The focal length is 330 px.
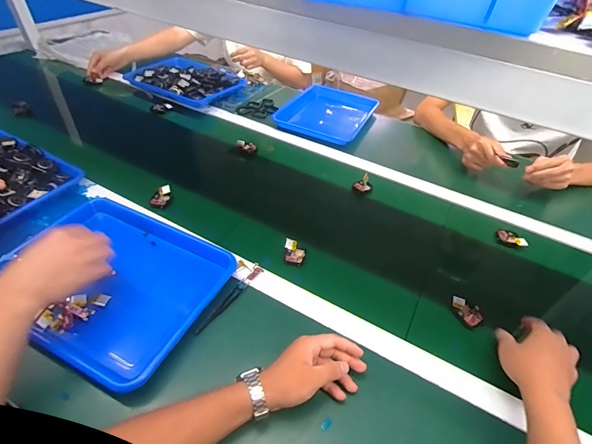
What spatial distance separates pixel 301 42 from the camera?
0.321m

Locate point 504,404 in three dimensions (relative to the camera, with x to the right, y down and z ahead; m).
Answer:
(0.278, 0.244, 0.438)

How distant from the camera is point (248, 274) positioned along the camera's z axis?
57.9 cm

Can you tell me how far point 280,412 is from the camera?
1.392 feet

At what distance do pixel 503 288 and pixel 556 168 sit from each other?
466 millimetres

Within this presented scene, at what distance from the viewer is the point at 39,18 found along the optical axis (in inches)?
61.04

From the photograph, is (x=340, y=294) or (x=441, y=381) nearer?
(x=441, y=381)

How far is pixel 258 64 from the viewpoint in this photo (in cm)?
120.0

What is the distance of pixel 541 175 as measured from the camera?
0.737 metres

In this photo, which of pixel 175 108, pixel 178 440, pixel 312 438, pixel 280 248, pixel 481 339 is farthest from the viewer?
pixel 175 108

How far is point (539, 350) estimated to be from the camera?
0.421m

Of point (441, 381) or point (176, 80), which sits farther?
point (176, 80)

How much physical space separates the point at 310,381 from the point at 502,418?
26.2 centimetres

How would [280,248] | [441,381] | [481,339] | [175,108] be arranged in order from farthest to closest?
[175,108] → [280,248] → [481,339] → [441,381]

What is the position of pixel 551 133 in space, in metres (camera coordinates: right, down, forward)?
(0.731, -0.253, 0.935)

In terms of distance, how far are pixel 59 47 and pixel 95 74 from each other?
336mm

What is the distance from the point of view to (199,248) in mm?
577

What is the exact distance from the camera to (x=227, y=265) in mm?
552

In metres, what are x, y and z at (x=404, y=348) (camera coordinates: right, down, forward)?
(0.164, 0.191, 0.500)

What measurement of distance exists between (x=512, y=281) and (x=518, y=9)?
1023 millimetres

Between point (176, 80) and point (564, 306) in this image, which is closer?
point (564, 306)

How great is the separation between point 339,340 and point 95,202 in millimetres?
517

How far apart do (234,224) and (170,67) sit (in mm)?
746
